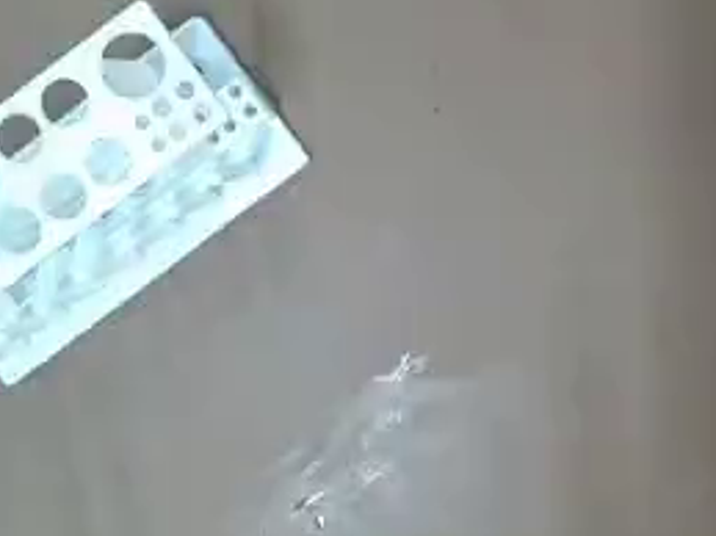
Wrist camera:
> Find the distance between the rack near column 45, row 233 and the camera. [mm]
About 538 millimeters.
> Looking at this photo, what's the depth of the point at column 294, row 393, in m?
About 0.634 meters.
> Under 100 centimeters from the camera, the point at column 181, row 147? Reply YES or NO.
YES.
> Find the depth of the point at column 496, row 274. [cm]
About 60.2 centimeters.
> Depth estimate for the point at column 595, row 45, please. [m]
About 0.572 meters.
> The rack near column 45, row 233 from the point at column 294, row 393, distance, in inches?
About 6.7 inches.
